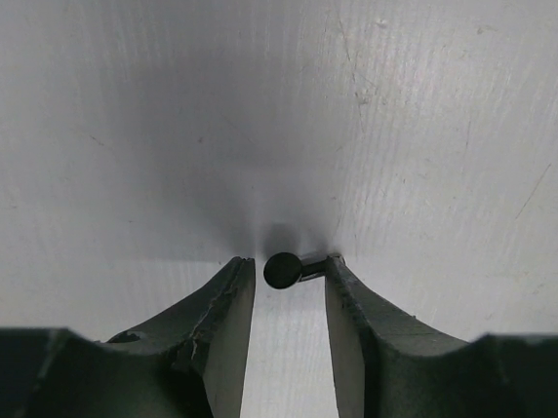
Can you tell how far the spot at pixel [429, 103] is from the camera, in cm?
12.8 centimetres
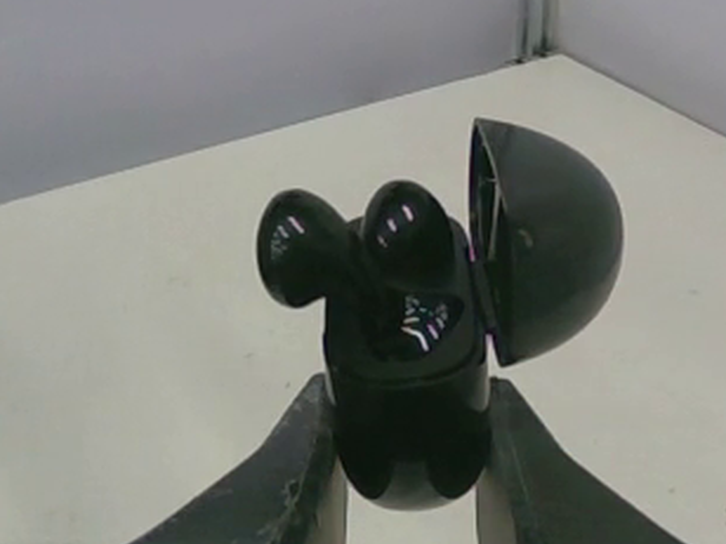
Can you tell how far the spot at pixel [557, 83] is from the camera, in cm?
82.2 centimetres
